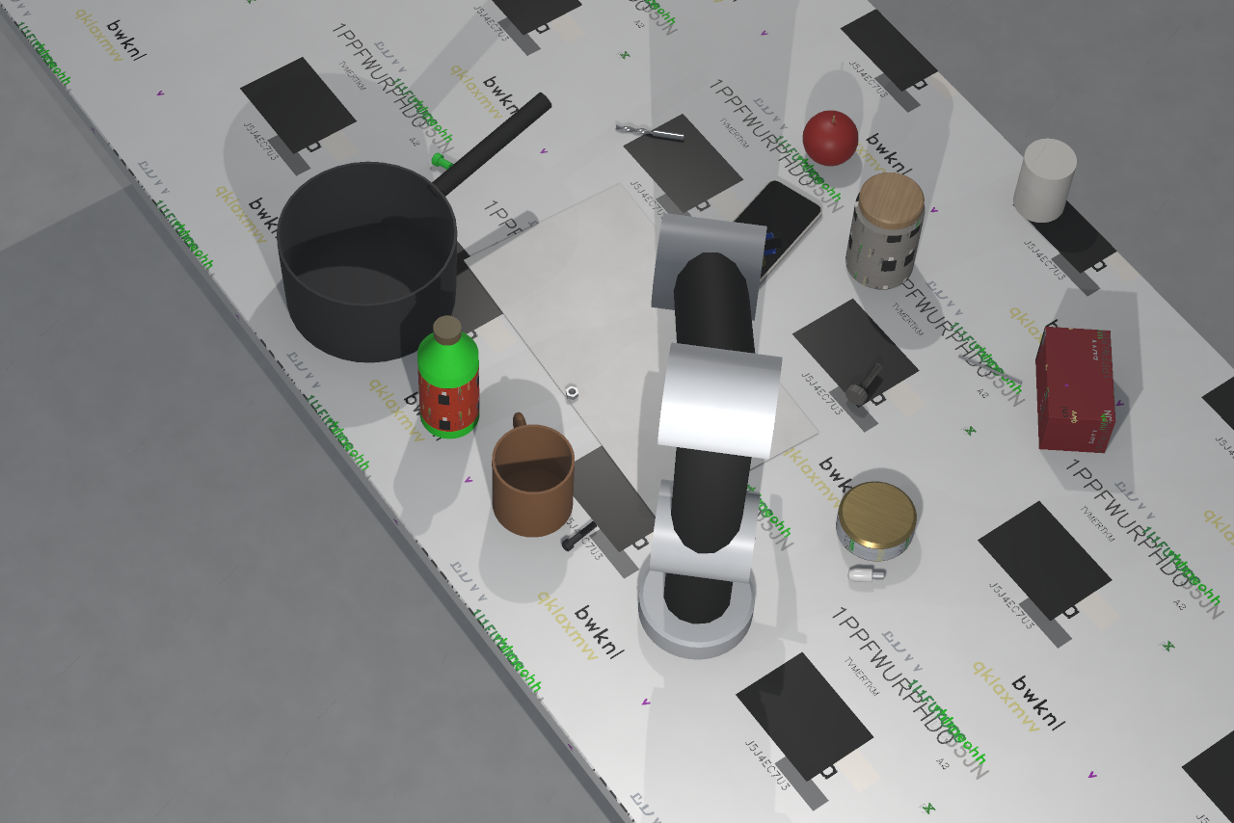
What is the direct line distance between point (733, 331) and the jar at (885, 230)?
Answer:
60 centimetres.
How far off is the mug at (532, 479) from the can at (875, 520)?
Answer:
38 centimetres.
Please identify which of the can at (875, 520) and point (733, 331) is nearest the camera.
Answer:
Point (733, 331).
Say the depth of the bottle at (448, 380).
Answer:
289 centimetres.
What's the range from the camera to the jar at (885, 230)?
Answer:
303 centimetres.
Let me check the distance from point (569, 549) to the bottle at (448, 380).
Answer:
22 centimetres.
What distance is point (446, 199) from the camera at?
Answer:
303 centimetres.
